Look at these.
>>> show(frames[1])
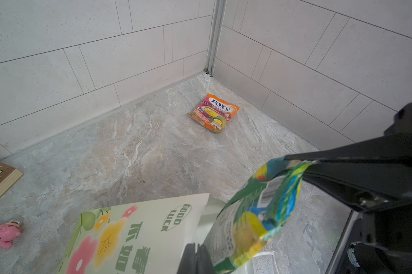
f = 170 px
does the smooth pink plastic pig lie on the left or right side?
Left.
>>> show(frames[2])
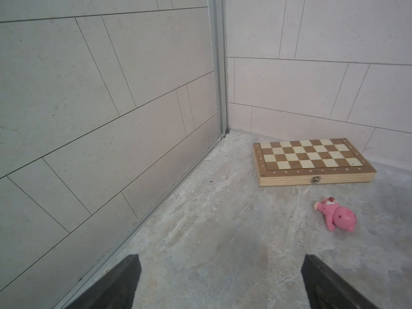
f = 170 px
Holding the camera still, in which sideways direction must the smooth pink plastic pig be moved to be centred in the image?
Left.
